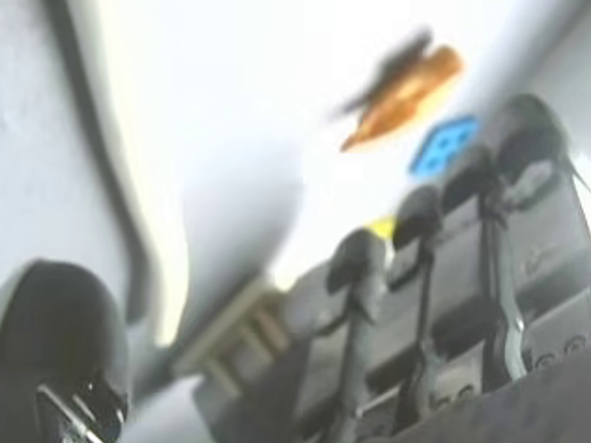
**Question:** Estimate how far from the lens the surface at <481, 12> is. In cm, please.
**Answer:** 34.7 centimeters

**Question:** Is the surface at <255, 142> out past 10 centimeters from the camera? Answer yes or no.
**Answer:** yes

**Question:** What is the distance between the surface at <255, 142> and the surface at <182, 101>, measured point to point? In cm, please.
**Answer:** 5.8 centimeters

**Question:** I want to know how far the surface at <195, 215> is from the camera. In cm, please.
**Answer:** 33.1 centimeters

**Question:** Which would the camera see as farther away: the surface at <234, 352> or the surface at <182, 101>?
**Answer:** the surface at <234, 352>

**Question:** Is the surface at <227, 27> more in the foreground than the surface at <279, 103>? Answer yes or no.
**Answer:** yes

